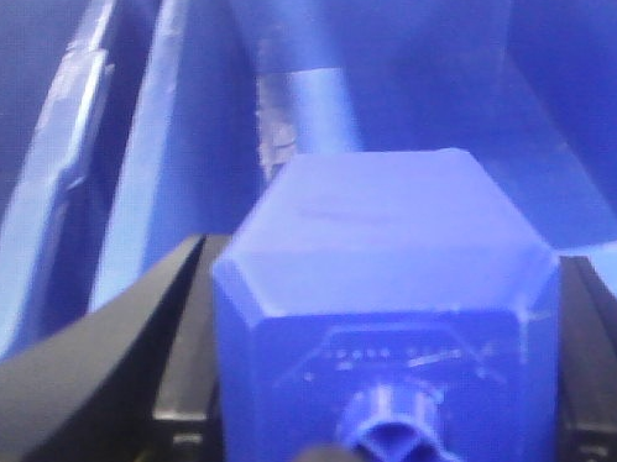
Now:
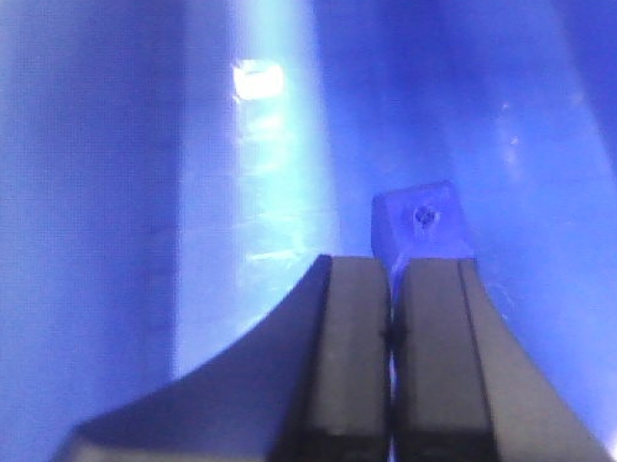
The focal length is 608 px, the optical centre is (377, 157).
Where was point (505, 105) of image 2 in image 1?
[504, 153]
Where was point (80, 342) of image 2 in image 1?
hidden
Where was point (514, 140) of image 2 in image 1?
[514, 173]
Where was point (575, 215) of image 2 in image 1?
[569, 217]
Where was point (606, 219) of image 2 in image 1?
[594, 218]
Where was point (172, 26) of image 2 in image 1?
[249, 119]
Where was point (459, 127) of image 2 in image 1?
hidden
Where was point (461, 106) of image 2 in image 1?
[472, 156]
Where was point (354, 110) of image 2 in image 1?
hidden
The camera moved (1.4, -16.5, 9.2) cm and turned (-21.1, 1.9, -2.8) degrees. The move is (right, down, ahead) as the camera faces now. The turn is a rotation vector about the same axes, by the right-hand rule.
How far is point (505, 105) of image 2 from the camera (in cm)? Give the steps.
Match in image 1: (504, 153)
Lens distortion: small
Without the rotation = (504, 153) rotated by (21.1, -1.9, 2.8) degrees = (497, -75)
Shift in y = -75 - 105 = -180 px
Pixels from centre = -75 - 157 = -232 px
Depth = (focal length × move down - pixels from centre × move ahead) / shift = (608 × (-16.5) - (-232) × 9.2) / (-180) = (-10032 - (-2134.4)) / (-180) = -7897.6 / (-180) = 43.9 cm
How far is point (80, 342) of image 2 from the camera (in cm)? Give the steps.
Match in image 1: hidden, so can't triangulate
Estimated depth ≈ 26.9 cm
